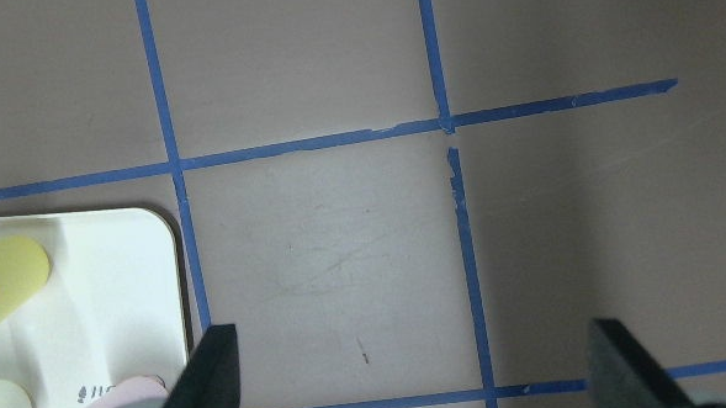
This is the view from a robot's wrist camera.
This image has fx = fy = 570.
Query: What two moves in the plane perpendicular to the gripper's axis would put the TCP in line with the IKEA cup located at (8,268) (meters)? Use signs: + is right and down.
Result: (-0.31, 0.09)
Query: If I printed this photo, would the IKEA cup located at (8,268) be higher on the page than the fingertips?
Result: yes
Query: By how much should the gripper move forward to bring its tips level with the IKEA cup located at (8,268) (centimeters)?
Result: 30
